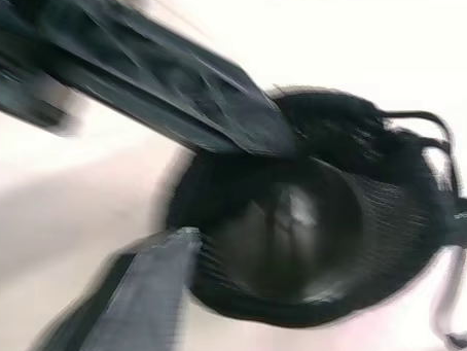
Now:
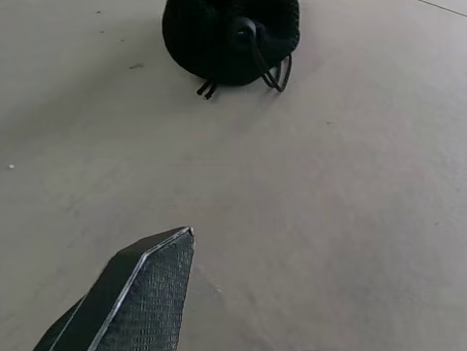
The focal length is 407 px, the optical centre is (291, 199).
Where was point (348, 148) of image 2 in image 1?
out of view
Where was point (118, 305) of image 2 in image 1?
on the gripper
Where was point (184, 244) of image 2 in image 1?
on the gripper
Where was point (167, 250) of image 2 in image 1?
on the gripper
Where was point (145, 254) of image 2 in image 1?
on the gripper
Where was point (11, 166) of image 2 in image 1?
out of view
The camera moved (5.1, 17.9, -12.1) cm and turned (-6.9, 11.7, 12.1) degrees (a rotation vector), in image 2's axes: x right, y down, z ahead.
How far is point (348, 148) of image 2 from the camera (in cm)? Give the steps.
Same point in image 1: out of view, so can't triangulate
Estimated depth: about 19.8 cm
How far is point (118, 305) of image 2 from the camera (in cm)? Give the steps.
Same point in image 1: it moves with the camera, so can't triangulate
Estimated depth: about 6.4 cm
